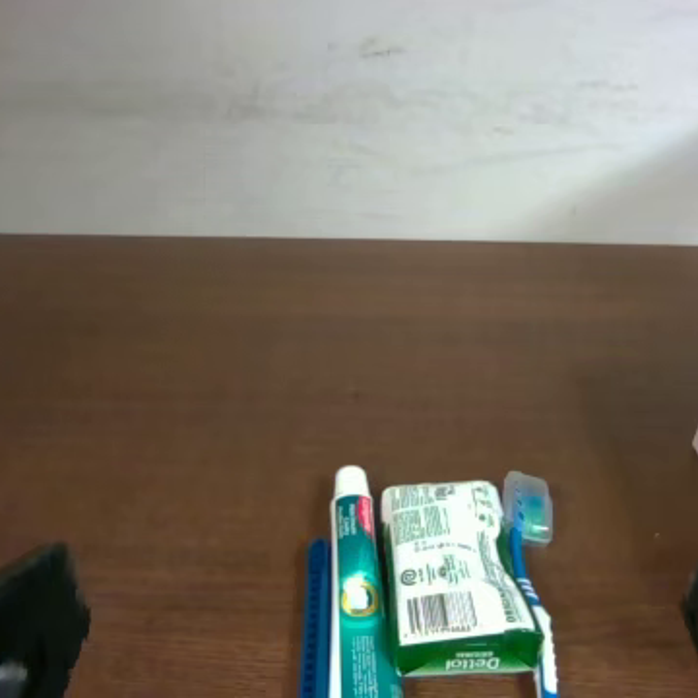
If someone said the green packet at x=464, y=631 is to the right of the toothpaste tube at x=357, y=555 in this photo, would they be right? yes
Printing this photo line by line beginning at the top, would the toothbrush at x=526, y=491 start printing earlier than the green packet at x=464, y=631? yes
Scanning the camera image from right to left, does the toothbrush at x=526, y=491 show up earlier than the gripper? yes
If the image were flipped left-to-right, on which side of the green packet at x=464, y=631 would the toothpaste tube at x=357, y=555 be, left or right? right
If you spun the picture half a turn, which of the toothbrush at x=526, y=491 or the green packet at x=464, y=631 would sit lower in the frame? the toothbrush
